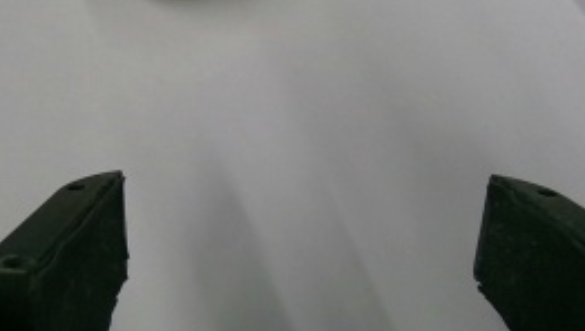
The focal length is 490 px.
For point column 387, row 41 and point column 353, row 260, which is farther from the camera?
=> Point column 387, row 41
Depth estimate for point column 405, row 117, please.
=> 0.154 metres
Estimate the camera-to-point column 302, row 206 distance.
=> 0.145 metres
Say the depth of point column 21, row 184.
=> 0.144 metres
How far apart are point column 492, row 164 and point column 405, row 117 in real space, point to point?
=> 0.029 metres
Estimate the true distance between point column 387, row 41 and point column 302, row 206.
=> 0.063 metres
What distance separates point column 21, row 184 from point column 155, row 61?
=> 0.058 metres
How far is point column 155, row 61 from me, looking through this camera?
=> 0.159 metres
